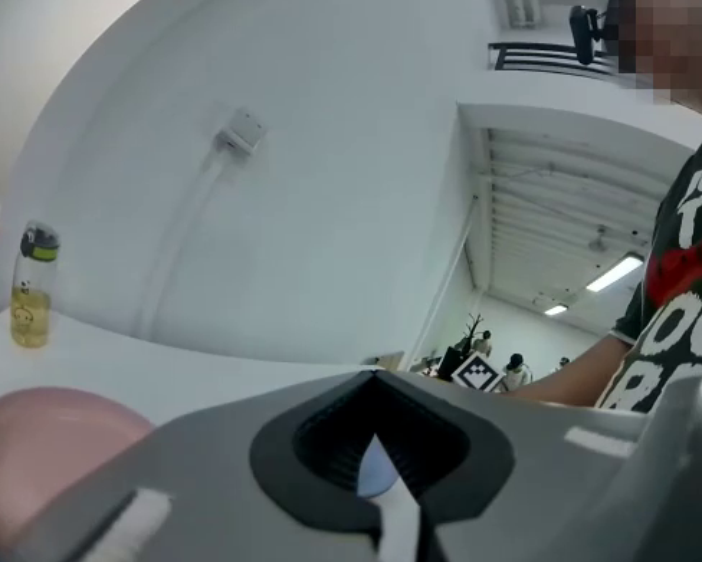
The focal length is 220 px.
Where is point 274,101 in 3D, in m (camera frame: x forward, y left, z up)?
(0.416, 0.196, 0.425)

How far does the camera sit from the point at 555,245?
83.43 inches

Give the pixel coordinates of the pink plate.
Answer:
[35, 456]

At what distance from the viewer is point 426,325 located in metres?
1.933

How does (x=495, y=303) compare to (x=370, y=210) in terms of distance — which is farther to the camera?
(x=495, y=303)

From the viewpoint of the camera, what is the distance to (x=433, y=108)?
34.96 inches

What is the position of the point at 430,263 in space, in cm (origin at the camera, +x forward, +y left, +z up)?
(153.9, -59.3, 12.7)

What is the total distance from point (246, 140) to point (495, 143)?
198.4 centimetres

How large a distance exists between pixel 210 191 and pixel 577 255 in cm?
365.5

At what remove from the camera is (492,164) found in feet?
5.359

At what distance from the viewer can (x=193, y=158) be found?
1.190 ft

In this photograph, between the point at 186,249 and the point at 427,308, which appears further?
the point at 427,308

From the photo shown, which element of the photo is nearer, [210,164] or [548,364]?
[210,164]

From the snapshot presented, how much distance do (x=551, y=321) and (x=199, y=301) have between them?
6.003m

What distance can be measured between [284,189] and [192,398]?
0.509 meters

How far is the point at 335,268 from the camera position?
803 millimetres

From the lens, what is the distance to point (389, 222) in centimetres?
95.1

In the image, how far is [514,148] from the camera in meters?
1.341
